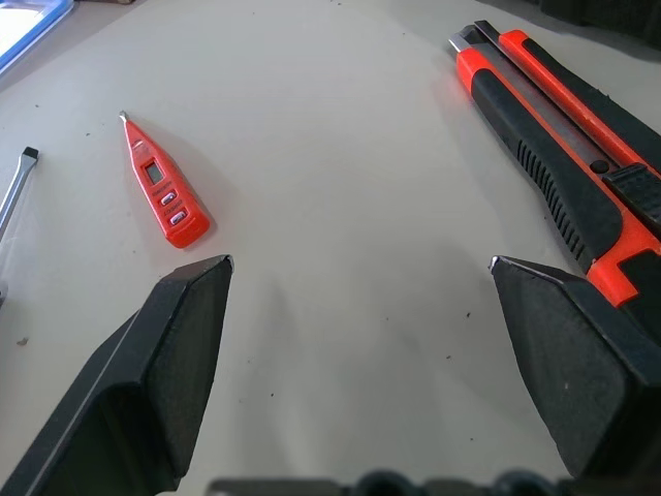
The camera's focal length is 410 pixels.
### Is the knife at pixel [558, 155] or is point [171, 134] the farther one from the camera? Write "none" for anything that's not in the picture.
point [171, 134]

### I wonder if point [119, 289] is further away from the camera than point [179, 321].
Yep.

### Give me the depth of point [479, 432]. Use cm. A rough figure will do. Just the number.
9

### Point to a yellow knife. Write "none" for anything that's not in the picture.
none

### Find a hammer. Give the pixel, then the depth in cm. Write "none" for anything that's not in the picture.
none

